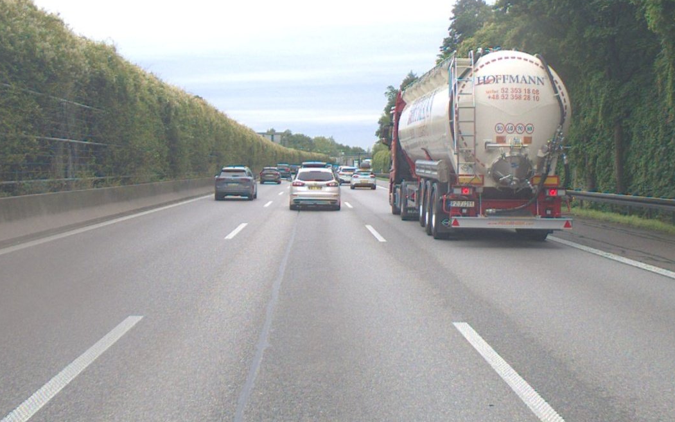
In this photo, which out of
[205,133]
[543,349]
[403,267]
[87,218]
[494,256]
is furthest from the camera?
[205,133]

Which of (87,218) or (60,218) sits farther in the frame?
(87,218)

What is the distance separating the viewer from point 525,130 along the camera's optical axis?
19187 mm

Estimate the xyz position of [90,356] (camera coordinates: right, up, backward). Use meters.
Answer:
(-1.98, -1.11, -8.38)

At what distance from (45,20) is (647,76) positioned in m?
20.4

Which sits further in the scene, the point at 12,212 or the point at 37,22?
the point at 37,22

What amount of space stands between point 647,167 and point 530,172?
1775cm

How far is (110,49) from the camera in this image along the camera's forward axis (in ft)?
107

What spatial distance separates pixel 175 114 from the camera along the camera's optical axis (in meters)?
44.7

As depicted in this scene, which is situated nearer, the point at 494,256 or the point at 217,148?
the point at 494,256

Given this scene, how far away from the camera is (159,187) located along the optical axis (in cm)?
3979

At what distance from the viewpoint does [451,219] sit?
21239 mm

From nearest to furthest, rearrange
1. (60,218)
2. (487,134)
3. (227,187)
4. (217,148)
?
(487,134), (60,218), (227,187), (217,148)

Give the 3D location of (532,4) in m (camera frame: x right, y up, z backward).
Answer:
(7.48, 7.55, -39.40)

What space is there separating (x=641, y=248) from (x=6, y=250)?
1174 cm

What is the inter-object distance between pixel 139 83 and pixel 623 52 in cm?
1791

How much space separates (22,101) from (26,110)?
47cm

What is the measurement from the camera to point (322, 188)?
1393 inches

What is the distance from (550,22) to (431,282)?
2977cm

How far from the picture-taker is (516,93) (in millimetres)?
19200

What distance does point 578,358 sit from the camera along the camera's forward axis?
845 cm

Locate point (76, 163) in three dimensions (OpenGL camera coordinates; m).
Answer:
(-7.59, 1.32, -30.13)

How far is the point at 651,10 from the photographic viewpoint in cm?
2699
